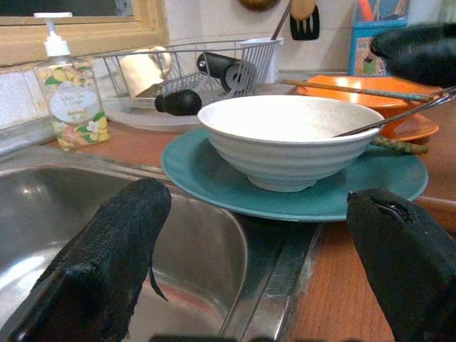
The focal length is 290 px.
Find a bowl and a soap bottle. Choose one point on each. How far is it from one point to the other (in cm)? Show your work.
Bowl: pixel (244, 137), depth ≈ 20.0 cm
Soap bottle: pixel (65, 78), depth ≈ 38.6 cm
Gap in the image plane ≈ 25.4 cm
Depth gap = 38.6 − 20.0 = 18.6 cm
Total distance = √(gap in the image plane² + depth gap²) = √(25.4² + 18.6²) = 31.5 cm
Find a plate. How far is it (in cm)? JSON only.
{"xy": [192, 163], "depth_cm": 27.8}
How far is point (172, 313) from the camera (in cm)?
33.2
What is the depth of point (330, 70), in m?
0.764
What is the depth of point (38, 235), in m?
0.388
